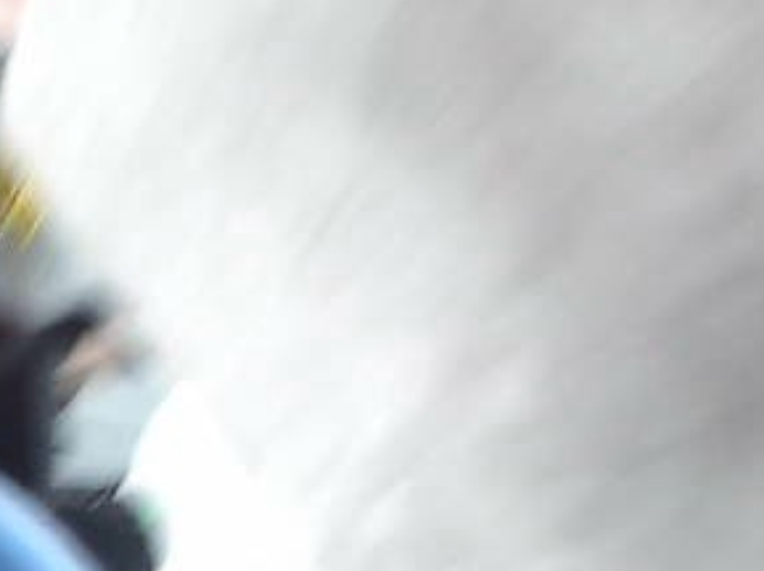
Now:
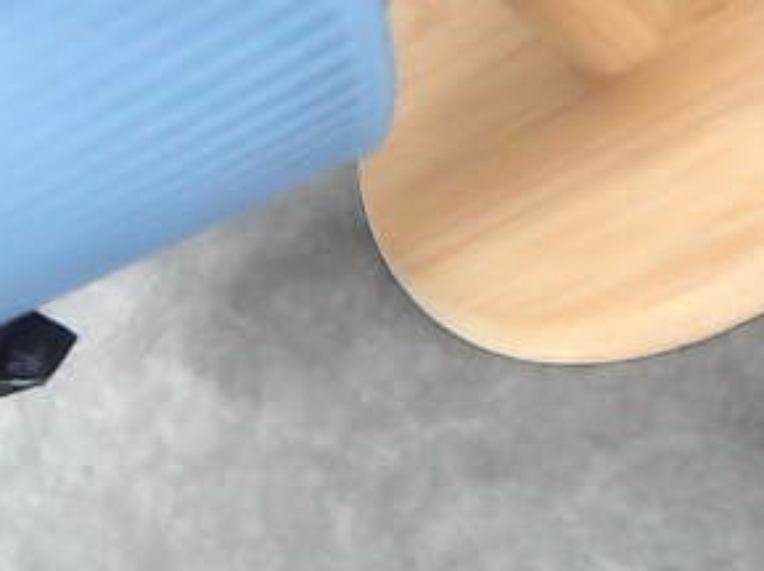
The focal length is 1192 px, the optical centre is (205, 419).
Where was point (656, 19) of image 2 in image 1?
out of view
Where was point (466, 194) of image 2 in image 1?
out of view
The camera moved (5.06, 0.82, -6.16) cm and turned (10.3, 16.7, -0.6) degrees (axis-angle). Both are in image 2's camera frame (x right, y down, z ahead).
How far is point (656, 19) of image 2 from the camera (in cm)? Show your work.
Same point in image 1: out of view, so can't triangulate
Estimated depth ≈ 25.8 cm
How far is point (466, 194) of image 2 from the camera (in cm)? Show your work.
Same point in image 1: out of view, so can't triangulate
Estimated depth ≈ 29.0 cm
